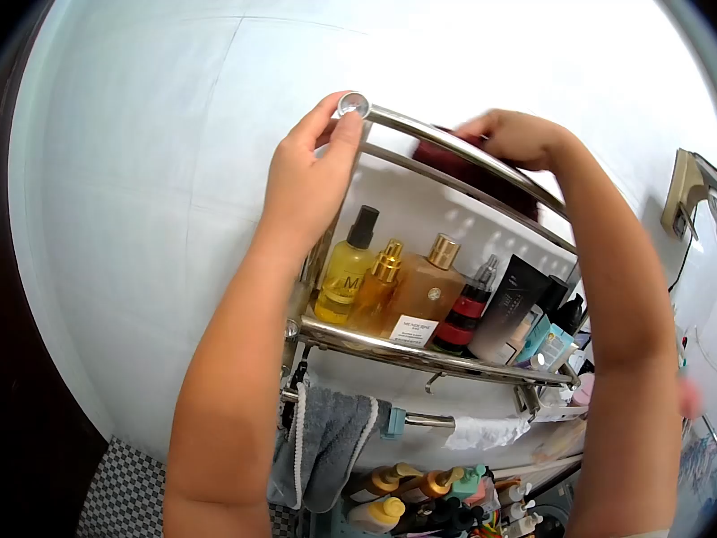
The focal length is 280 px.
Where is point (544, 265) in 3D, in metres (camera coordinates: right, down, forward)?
(0.319, -0.009, 0.396)

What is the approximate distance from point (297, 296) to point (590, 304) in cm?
28.9

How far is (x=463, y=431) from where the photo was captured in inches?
14.50

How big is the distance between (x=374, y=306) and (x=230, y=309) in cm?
16.9

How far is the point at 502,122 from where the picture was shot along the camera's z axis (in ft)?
0.68

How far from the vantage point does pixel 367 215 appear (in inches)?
11.73

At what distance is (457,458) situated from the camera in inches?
25.58

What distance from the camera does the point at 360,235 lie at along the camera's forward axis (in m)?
0.31

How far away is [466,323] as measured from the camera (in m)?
0.31

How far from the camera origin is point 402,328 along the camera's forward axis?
0.30 metres

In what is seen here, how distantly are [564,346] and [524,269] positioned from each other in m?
0.17

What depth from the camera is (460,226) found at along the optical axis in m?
0.38

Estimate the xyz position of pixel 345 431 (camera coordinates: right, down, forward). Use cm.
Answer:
(-1.9, 22.5, 33.5)

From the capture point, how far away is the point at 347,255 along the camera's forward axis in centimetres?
31.5

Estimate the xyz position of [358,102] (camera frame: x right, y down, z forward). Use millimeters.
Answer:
(0, -123, 176)
